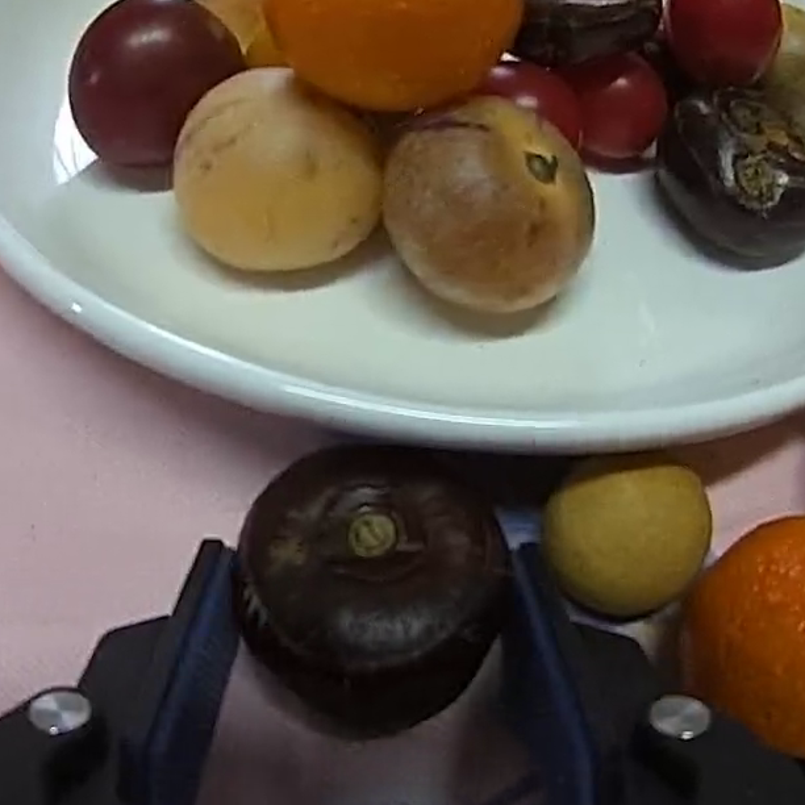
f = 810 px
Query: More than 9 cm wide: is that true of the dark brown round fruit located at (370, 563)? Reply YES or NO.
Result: NO.
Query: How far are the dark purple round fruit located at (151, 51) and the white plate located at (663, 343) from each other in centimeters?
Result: 12.0 cm.
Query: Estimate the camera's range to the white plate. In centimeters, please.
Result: 15.6 cm.
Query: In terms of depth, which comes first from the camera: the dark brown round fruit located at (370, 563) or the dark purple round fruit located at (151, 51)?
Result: The dark brown round fruit.
